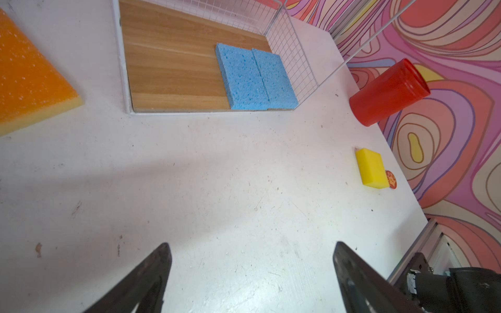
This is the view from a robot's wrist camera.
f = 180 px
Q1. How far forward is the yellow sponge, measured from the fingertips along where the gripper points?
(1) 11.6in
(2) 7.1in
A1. (1) 11.6in

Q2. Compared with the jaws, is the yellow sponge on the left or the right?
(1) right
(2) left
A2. (1) right

